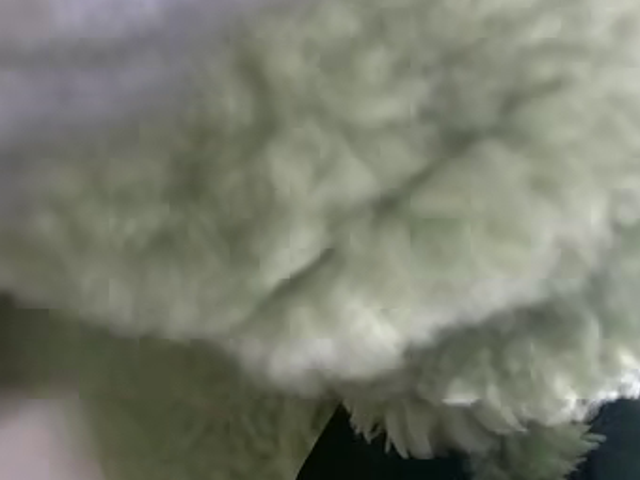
- What's the depth to the spot at 157,433? No need to be exact.
- 107 millimetres
- dist the spot at 157,433 to the spot at 518,2? No need to be exact.
- 78 millimetres
- Estimate how far from the lens the spot at 462,219 is. No need to be exact.
- 55 millimetres
- Range to the spot at 546,55? No need to be exact.
- 57 millimetres
